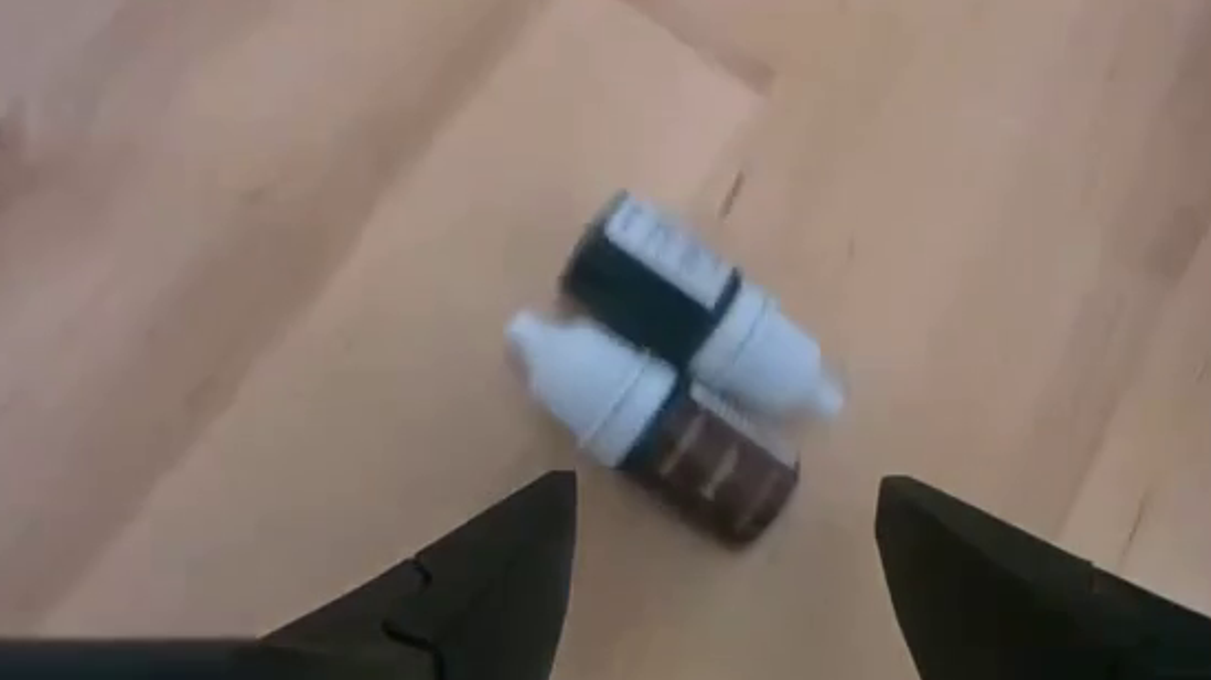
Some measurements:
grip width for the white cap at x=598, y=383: 15 mm.
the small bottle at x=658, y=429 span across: 17 mm.
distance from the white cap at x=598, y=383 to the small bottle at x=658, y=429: 11 mm.
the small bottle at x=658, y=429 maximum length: 52 mm.
